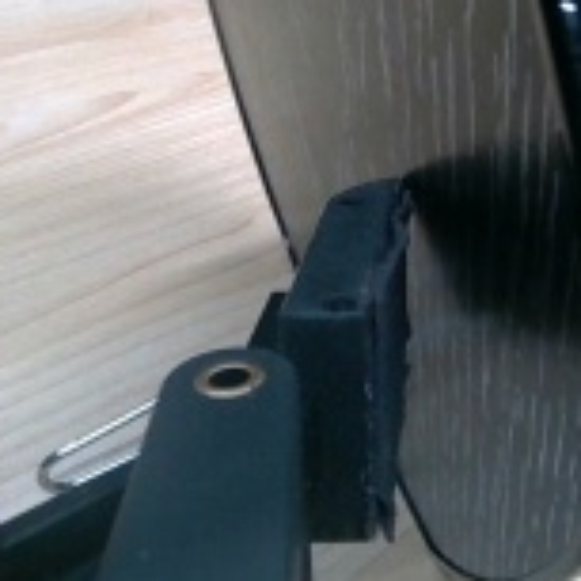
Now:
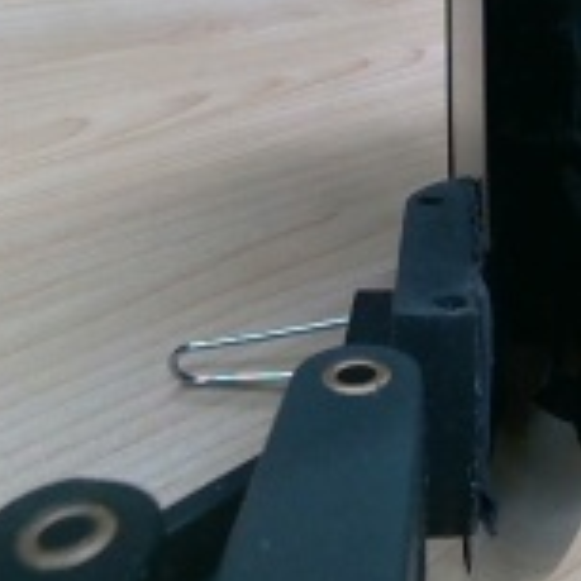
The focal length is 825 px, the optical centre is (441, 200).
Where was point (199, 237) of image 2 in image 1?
[97, 254]
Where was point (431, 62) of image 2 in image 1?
hidden
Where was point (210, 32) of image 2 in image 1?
[150, 23]
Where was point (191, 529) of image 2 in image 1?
on the gripper
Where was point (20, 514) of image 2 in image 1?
on the gripper
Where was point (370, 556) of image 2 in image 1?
on the gripper
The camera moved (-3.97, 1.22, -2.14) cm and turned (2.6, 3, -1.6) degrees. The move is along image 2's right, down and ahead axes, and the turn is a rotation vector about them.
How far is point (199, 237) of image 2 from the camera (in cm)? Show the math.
Same point in image 1: (97, 254)
Lens distortion: small
With the camera's turn undone = (97, 254) rotated by (-2.6, -3, 1.6) degrees = (42, 283)
Shift in x = 42 − 199 = -157 px
Pixels from centre = 42 − 441 = -399 px
Depth = (focal length × move right − pixels from centre × move ahead) / shift = (825 × (-3.97) − (-399) × (-2.14)) / (-157) = (-3275.25 − 853.86) / (-157) = -4129.11 / (-157) = 26.3 cm
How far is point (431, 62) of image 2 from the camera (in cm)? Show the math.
Same point in image 1: hidden, so can't triangulate
Estimated depth ≈ 39.7 cm
